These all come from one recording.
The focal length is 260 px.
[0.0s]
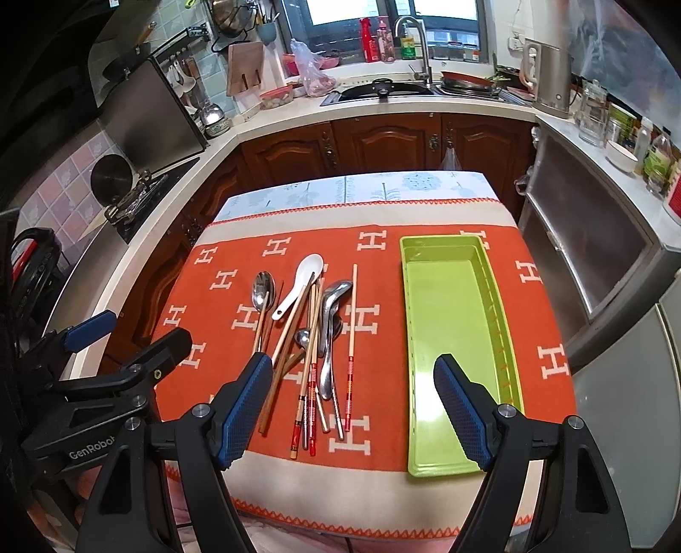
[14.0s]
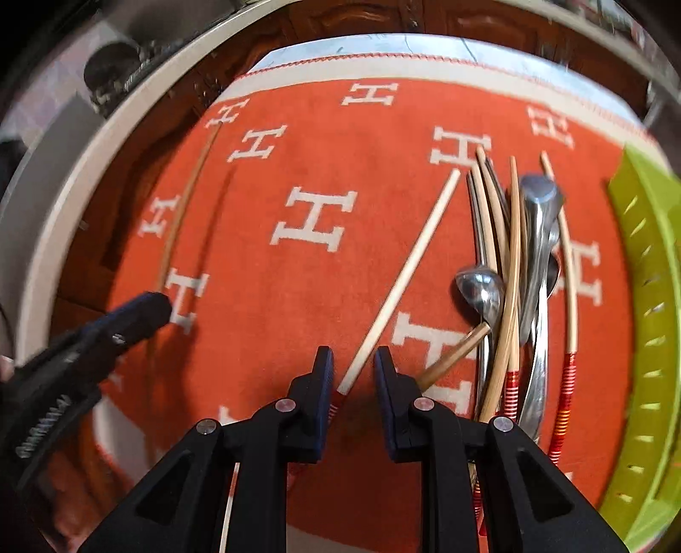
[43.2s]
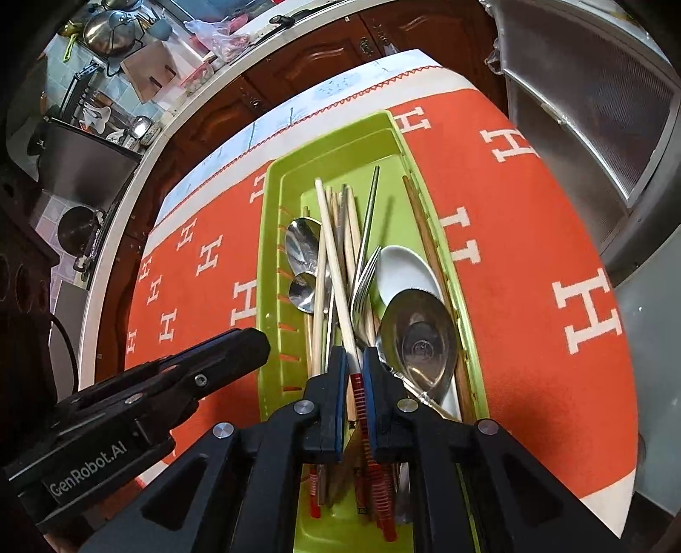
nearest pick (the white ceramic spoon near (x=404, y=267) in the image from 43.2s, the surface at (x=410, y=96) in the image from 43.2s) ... the white ceramic spoon near (x=404, y=267) in the image from 43.2s
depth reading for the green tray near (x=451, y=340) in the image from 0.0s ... 30.1 centimetres
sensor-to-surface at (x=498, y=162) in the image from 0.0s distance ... 76.7 centimetres
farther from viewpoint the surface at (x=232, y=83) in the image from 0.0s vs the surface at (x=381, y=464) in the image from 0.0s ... the surface at (x=232, y=83) in the image from 0.0s
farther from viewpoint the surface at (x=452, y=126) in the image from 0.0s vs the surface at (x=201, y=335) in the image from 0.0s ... the surface at (x=452, y=126) in the image from 0.0s
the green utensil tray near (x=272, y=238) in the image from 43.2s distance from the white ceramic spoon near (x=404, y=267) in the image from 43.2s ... 10.1 centimetres
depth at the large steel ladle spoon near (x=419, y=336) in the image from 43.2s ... 12.9 centimetres
